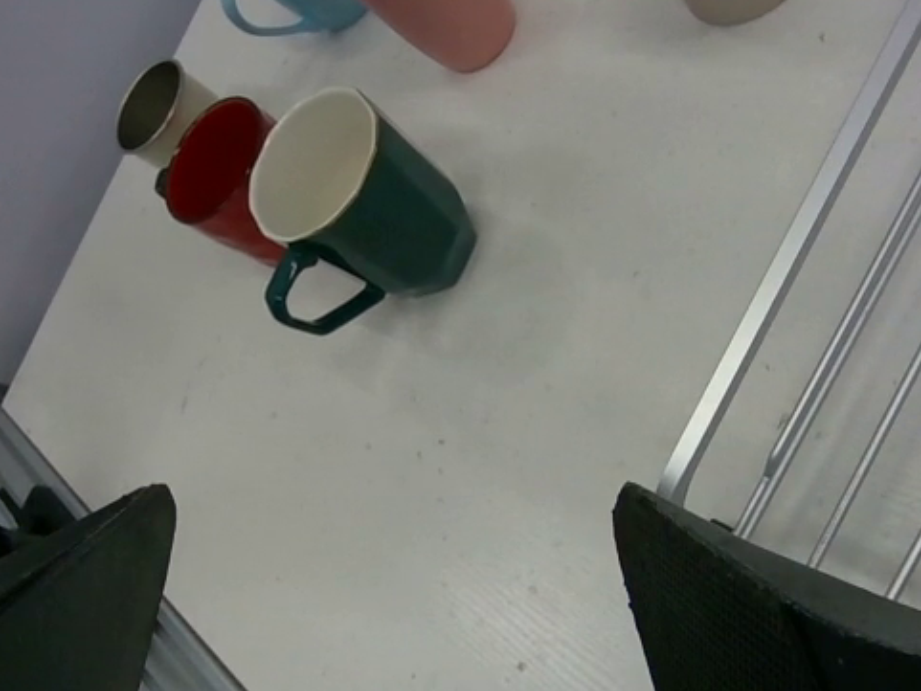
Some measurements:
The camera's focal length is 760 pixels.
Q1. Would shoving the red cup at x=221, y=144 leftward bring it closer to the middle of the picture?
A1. no

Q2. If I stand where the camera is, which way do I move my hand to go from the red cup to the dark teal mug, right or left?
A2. right

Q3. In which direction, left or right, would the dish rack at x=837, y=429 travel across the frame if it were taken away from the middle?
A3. right

